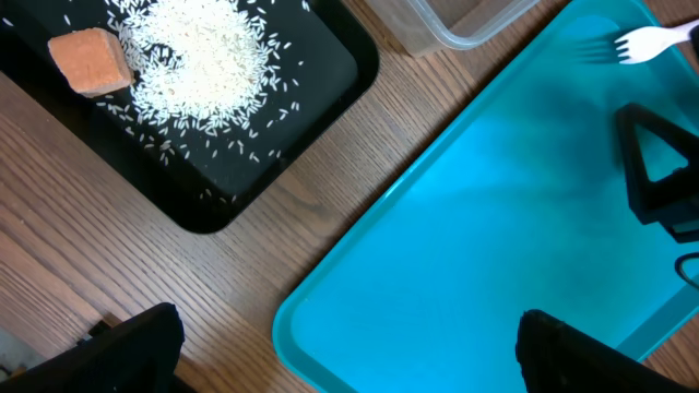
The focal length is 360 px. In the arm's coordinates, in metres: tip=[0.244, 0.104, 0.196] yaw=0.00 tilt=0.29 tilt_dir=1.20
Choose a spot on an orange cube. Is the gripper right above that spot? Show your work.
Orange cube: pixel (85, 50)
Going straight down, the gripper lands at: (323, 193)
Gap right in the image ≈ -0.157 m
Gap up in the image ≈ 0.102 m
Image right, in the arm's axes = (cos(yaw), sin(yaw)) = (cos(0.00), sin(0.00)) = (1.000, 0.000)
Image up, in the arm's axes = (-sin(yaw), cos(yaw)) = (0.000, 1.000)
Move = gap right × image right + gap up × image up = -0.157 × (1.000, 0.000) + 0.102 × (0.000, 1.000) = (-0.157, 0.102) m
Target = tip + move = (0.244, 0.104) + (-0.157, 0.102) = (0.087, 0.206) m
Length of the move = √((-0.157)² + 0.102²) = 0.187 m
Lined up (within 0.02 m)? 0.187 ≥ 0.02, so no
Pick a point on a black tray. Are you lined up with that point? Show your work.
Black tray: pixel (333, 45)
Going straight down, the gripper lands at: (323, 193)
Gap right in the image ≈ 0.009 m
Gap up in the image ≈ 0.115 m
Image right, in the arm's axes = (cos(yaw), sin(yaw)) = (cos(0.00), sin(0.00)) = (1.000, 0.000)
Image up, in the arm's axes = (-sin(yaw), cos(yaw)) = (0.000, 1.000)
Move = gap right × image right + gap up × image up = 0.009 × (1.000, 0.000) + 0.115 × (0.000, 1.000) = (0.009, 0.115) m
Target = tip + move = (0.244, 0.104) + (0.009, 0.115) = (0.253, 0.219) m
Length of the move = √(0.009² + 0.115²) = 0.115 m
Lined up (within 0.02 m)? 0.115 ≥ 0.02, so no
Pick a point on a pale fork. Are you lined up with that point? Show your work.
Pale fork: pixel (649, 39)
Going straight down, the gripper lands at: (323, 193)
Gap right in the image ≈ 0.251 m
Gap up in the image ≈ 0.122 m
Image right, in the arm's axes = (cos(yaw), sin(yaw)) = (cos(0.00), sin(0.00)) = (1.000, 0.000)
Image up, in the arm's axes = (-sin(yaw), cos(yaw)) = (0.000, 1.000)
Move = gap right × image right + gap up × image up = 0.251 × (1.000, 0.000) + 0.122 × (0.000, 1.000) = (0.251, 0.122) m
Target = tip + move = (0.244, 0.104) + (0.251, 0.122) = (0.495, 0.226) m
Length of the move = √(0.251² + 0.122²) = 0.279 m
Lined up (within 0.02 m)? 0.279 ≥ 0.02, so no
